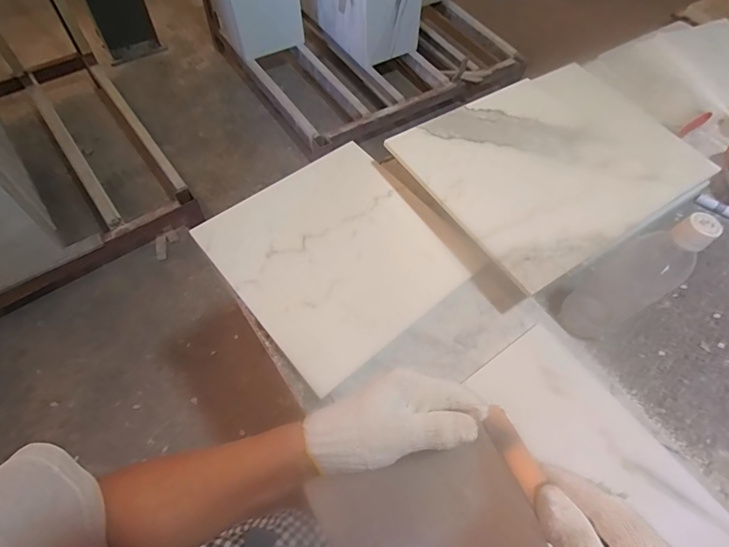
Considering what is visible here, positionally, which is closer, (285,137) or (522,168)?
(522,168)

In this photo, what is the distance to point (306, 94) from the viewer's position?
1894 millimetres

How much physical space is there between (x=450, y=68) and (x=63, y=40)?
1.715 m

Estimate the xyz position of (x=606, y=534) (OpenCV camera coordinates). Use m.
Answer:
(0.138, 0.149, 0.232)

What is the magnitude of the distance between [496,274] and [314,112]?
1.585 metres

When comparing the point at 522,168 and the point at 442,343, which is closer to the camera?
the point at 442,343

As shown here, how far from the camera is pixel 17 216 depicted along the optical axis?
1.096m

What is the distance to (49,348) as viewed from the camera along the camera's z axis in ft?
4.113

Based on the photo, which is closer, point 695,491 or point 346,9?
point 695,491

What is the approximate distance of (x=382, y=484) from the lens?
0.373 m

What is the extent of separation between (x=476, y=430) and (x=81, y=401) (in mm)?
1310

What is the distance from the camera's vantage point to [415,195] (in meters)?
0.624

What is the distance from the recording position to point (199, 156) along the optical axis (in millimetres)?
1551

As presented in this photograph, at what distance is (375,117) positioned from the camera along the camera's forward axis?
163.9 centimetres

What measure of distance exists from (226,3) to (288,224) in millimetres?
1556

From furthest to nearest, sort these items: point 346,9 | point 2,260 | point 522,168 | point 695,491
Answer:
point 346,9, point 2,260, point 522,168, point 695,491

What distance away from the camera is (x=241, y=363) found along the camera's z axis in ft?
4.080

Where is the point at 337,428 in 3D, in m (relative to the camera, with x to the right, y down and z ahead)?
(-0.020, 0.113, 0.291)

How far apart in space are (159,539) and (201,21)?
7.684 feet

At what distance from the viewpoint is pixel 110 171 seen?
4.751ft

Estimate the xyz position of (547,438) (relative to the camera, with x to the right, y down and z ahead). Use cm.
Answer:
(20.9, 19.0, 46.4)

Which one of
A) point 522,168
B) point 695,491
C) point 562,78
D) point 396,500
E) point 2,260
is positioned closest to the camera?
point 396,500

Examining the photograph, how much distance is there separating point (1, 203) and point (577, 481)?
4.580 feet
